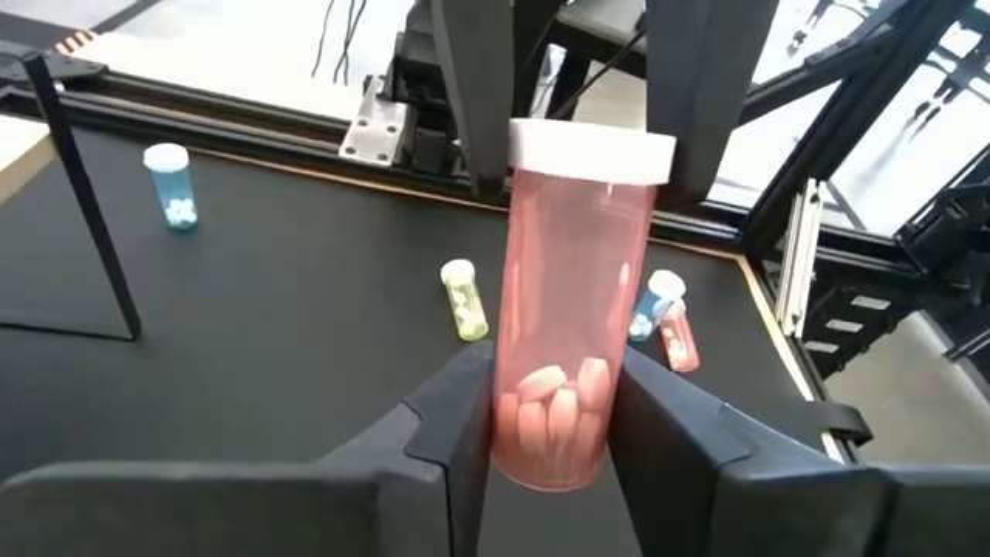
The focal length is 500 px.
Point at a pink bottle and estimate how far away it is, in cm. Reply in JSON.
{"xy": [593, 169], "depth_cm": 7.0}
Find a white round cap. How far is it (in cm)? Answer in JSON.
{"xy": [166, 155], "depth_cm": 35.6}
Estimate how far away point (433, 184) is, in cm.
48.7
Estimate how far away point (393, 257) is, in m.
0.424
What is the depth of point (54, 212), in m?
0.375
